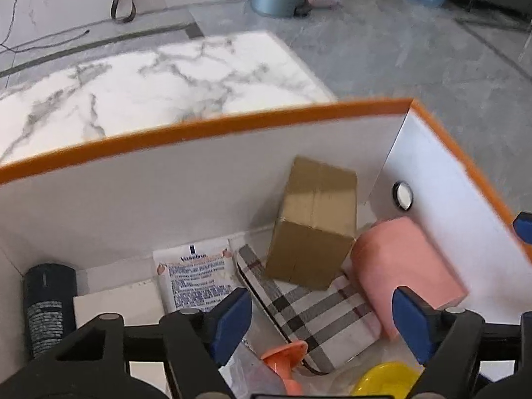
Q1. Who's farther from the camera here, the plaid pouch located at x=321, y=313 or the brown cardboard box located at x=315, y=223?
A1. Probably the plaid pouch.

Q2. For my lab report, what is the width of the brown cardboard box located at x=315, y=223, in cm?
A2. I'd estimate 4.4 cm.

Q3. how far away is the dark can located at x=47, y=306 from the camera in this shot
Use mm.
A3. 178 mm, roughly.

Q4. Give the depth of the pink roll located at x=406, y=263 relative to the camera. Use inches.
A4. It's about 9.2 in away.

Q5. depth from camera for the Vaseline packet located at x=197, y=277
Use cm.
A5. 23.7 cm or so.

